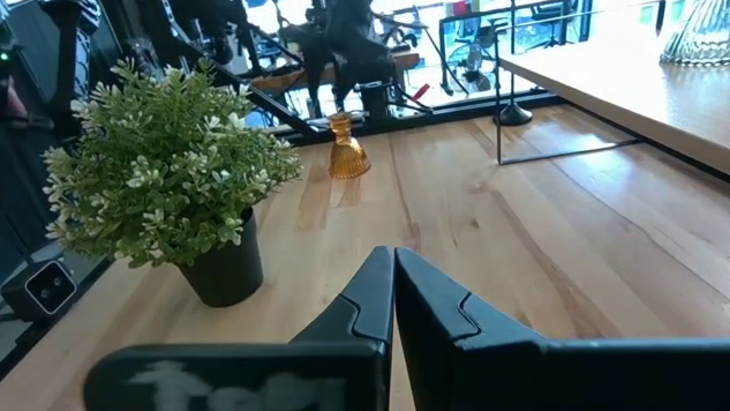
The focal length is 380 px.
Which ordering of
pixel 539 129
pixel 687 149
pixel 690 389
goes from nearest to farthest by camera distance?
pixel 690 389
pixel 687 149
pixel 539 129

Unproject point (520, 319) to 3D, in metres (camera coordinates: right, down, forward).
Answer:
(0.122, 0.089, 0.294)

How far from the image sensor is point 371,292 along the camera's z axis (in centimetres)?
7.6

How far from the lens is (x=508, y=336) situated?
0.059 metres

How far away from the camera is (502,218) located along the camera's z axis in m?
0.420

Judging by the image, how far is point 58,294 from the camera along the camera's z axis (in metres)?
0.385

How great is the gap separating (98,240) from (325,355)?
291 mm

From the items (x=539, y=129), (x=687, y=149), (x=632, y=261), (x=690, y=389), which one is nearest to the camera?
(x=690, y=389)

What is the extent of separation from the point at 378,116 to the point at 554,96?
0.346 m

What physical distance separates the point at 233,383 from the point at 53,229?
1.037 feet

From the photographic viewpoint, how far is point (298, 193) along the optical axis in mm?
569

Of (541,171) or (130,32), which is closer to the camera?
(541,171)

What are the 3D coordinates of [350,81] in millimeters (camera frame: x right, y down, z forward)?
(-25, -203, 615)

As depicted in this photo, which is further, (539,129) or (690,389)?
(539,129)

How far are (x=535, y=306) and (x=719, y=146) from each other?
0.166 metres

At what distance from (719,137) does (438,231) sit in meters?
0.258

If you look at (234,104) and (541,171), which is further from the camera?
(541,171)

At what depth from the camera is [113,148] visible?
0.256 meters

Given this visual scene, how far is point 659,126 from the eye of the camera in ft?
0.719

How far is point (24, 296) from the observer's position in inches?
14.05

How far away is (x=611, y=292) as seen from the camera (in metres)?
0.302

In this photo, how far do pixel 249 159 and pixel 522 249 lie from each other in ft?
0.879

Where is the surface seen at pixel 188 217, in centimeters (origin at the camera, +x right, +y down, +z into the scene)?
(-12.9, 0.9, 27.2)
